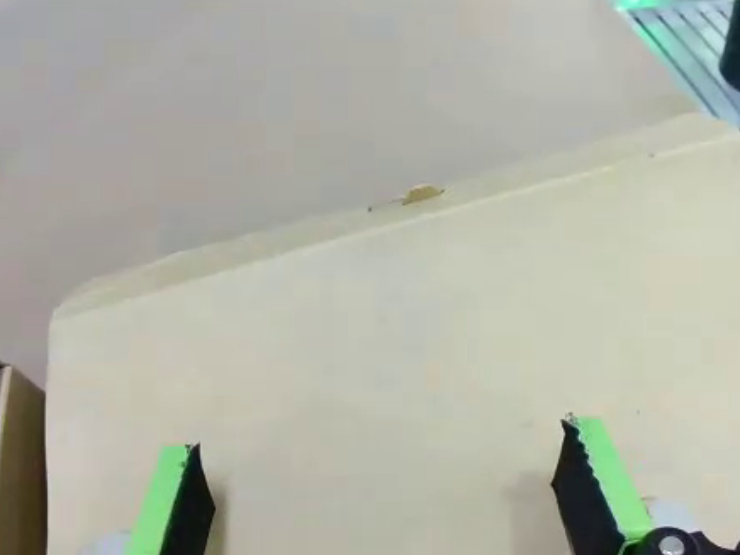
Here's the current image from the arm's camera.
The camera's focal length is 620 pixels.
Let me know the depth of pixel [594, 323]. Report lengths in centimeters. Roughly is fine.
Roughly 17 centimeters from the viewpoint.

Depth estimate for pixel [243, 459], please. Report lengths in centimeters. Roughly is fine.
That's 16 centimeters.

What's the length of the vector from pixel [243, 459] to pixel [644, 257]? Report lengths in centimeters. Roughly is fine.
Around 14 centimeters.

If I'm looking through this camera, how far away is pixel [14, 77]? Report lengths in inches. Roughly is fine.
About 18 inches from the camera.

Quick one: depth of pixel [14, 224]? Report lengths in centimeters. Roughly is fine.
I'd say 34 centimeters.

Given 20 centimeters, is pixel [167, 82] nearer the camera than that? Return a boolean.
false

